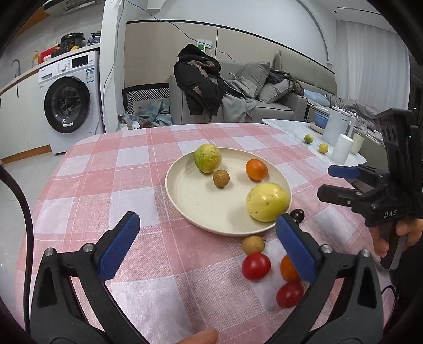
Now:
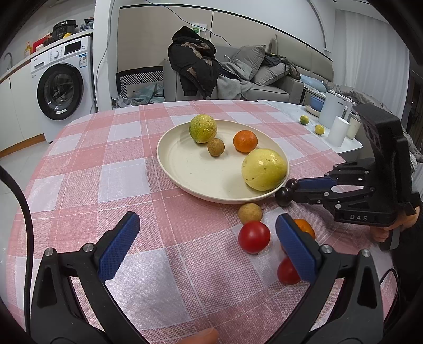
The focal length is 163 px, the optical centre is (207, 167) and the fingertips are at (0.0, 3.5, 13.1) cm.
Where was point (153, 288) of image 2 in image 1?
[163, 311]
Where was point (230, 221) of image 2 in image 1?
[235, 251]
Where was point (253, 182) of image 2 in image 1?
[257, 215]
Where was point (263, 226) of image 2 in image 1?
[264, 257]
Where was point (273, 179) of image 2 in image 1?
[276, 212]
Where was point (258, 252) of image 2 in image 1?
[260, 279]
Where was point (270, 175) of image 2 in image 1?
[273, 209]
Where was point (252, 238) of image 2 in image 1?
[254, 267]
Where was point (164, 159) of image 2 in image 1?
[172, 189]
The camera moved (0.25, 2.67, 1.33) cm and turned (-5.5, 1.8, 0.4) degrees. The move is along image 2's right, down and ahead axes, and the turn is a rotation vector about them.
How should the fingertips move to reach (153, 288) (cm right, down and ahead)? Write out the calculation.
Same point in image 1: (163, 311)
Lens distortion: too large to triangulate
Estimated depth ≈ 12.4 cm
Right of the camera ≈ -5.4 cm
Down from the camera ≈ 12.3 cm
From the fingertips = (right, down, depth) - fingertips = (-5.4, 12.3, 12.4) - (0.0, 3.5, 13.1) = (-5.4, 8.8, -0.7) cm
Between the fingers? no
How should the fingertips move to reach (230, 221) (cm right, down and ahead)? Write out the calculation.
Same point in image 1: (235, 251)
Lens distortion: too large to triangulate
Estimated depth ≈ 20.1 cm
Right of the camera ≈ 3.1 cm
Down from the camera ≈ 7.0 cm
From the fingertips = (right, down, depth) - fingertips = (3.1, 7.0, 20.1) - (0.0, 3.5, 13.1) = (3.1, 3.5, 7.0) cm
Between the fingers? no
